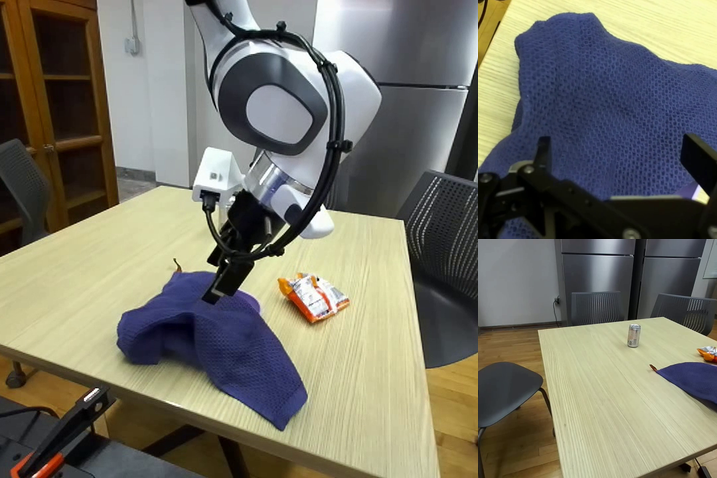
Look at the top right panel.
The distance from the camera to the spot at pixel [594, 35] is 213 millimeters.
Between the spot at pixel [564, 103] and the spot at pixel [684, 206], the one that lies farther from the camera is the spot at pixel [564, 103].
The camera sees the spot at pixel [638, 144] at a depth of 222 millimeters.
